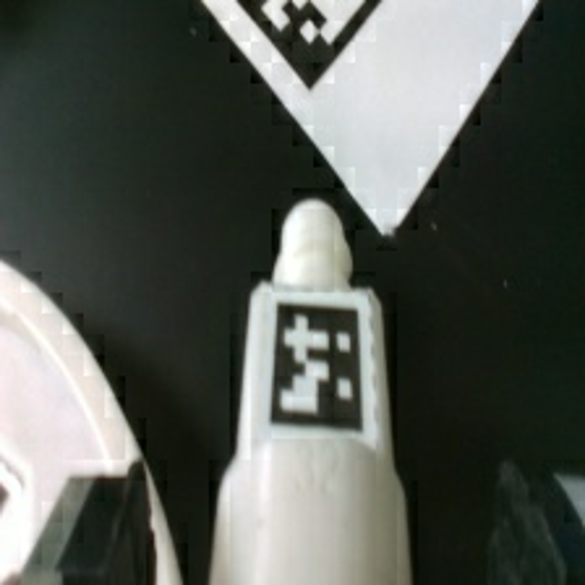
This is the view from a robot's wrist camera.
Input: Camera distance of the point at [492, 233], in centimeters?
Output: 14.6 cm
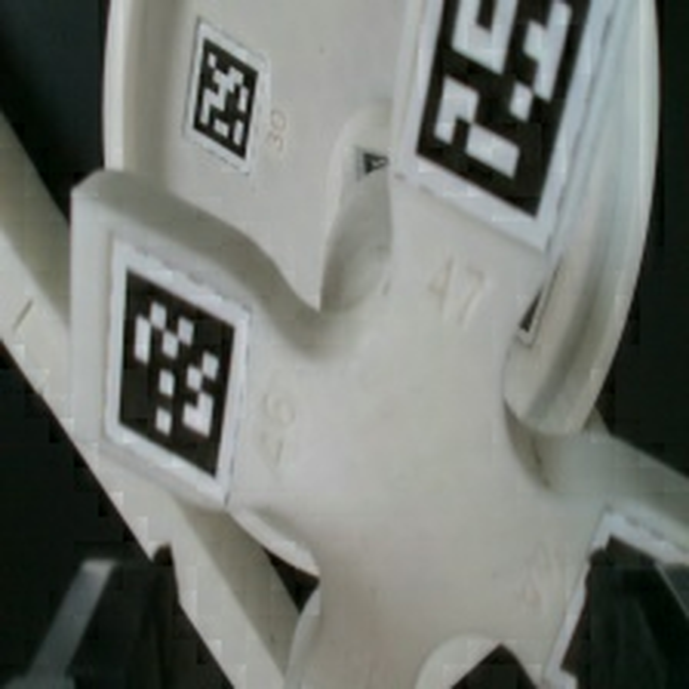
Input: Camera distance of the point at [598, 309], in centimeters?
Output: 19.7 cm
